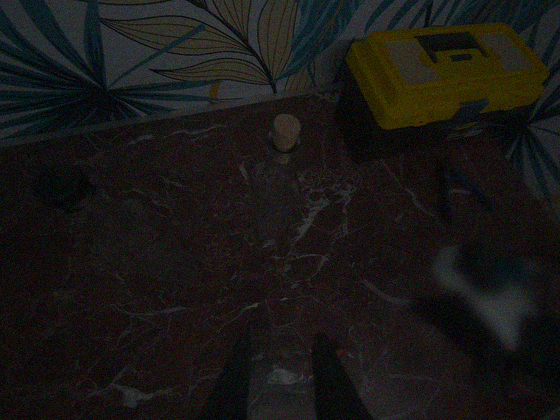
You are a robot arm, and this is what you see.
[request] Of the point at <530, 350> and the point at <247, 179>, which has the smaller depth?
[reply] the point at <530, 350>
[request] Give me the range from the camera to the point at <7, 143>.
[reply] 45.8cm
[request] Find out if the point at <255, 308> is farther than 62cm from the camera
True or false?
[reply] false
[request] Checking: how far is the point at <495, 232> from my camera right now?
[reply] 50.3cm
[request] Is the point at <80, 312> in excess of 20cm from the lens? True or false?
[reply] true
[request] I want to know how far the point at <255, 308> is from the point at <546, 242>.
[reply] 64.3cm
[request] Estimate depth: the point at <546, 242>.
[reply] 51.0cm
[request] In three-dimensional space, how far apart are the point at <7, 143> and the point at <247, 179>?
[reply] 46.4cm
